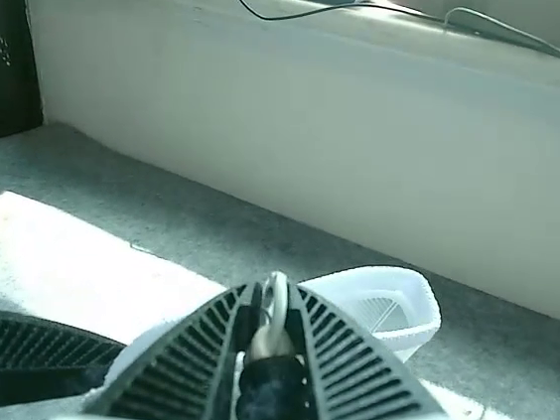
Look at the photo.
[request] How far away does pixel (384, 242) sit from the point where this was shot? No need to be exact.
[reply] 21 inches
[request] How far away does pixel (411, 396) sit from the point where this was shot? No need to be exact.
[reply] 3 inches
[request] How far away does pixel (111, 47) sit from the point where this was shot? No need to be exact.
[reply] 24 inches
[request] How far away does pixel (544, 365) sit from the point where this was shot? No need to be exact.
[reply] 17 inches
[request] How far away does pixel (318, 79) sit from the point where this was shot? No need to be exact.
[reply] 20 inches
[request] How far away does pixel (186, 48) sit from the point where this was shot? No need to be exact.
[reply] 22 inches
